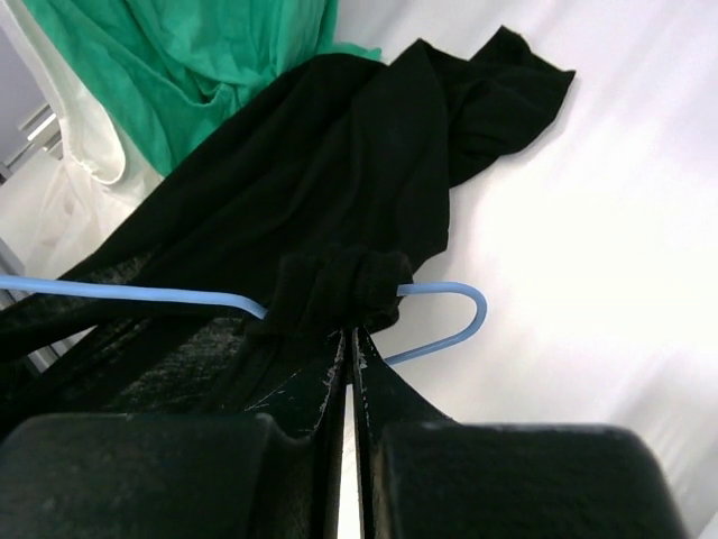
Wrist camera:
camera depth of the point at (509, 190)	38.1 cm.
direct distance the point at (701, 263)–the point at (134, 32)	44.8 cm.
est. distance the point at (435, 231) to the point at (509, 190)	8.7 cm.
